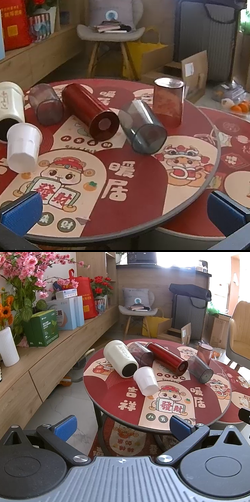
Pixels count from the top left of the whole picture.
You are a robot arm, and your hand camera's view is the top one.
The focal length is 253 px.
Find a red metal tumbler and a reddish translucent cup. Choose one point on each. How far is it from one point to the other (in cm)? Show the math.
Red metal tumbler: at (89, 111), depth ≈ 47.3 cm
Reddish translucent cup: at (168, 101), depth ≈ 51.9 cm
Offset in the image plane ≈ 15.7 cm
Depth offset = 51.9 − 47.3 = 4.6 cm
Total distance = √(offset in the image plane² + depth offset²) = √(15.7² + 4.6²) = 16.4 cm
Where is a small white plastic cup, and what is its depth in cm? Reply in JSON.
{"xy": [22, 146], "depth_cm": 37.8}
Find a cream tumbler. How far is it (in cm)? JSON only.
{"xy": [6, 110], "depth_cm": 44.0}
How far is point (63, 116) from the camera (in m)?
0.544
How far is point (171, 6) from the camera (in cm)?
184.5
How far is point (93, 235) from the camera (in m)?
0.300
